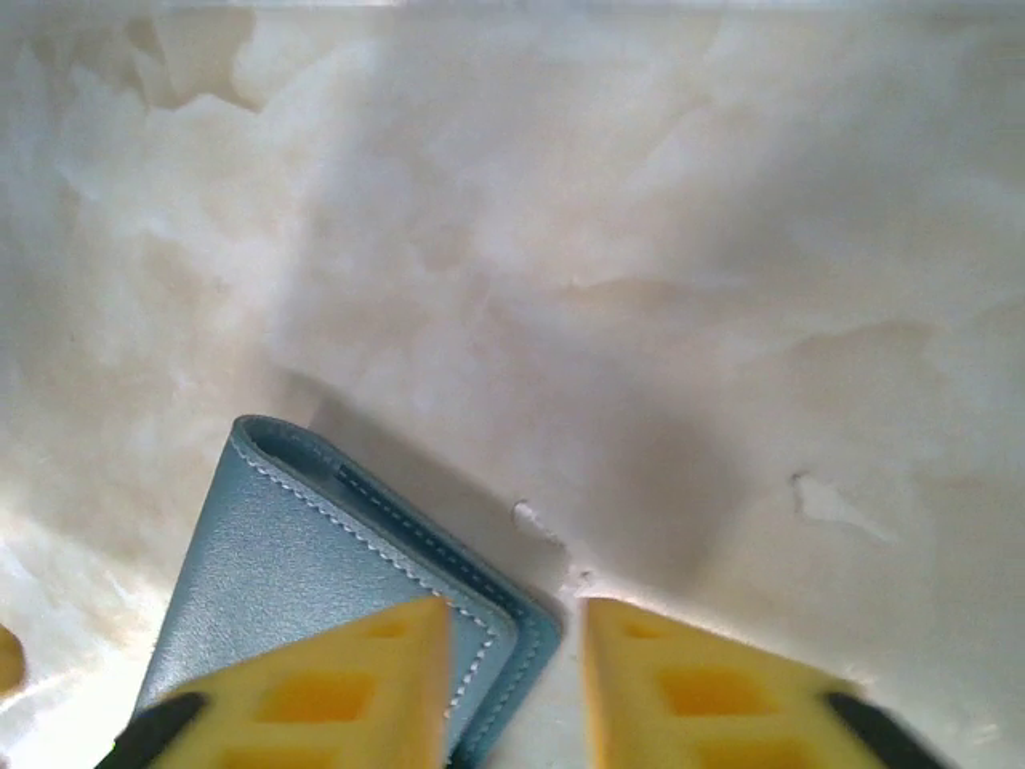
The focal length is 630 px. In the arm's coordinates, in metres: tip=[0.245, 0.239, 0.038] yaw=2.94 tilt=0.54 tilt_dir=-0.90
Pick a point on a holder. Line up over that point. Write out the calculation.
Holder: at (287, 559)
Where the gripper would land: (579, 562)
Error right in the picture ~ -0.054 m
Error up in the picture ~ -0.002 m
Picture right, in the arm's axes = (cos(yaw), sin(yaw)) = (cos(2.94), sin(2.94)) = (-0.980, 0.200)
Picture up, in the arm's axes = (-sin(yaw), cos(yaw)) = (-0.200, -0.980)
Move = error right * picture right + error up * picture up = -0.054 * (-0.980, 0.200) + (-0.002) * (-0.200, -0.980) = (0.053, -0.009) m
New position = tip + move = (0.245, 0.239) + (0.053, -0.009) = (0.298, 0.230) m
Distance to move = sqrt(0.053**2 + (-0.009)**2) = 0.054 m
Lined up before moving (within 0.02 m)? 0.054 >= 0.02, so no
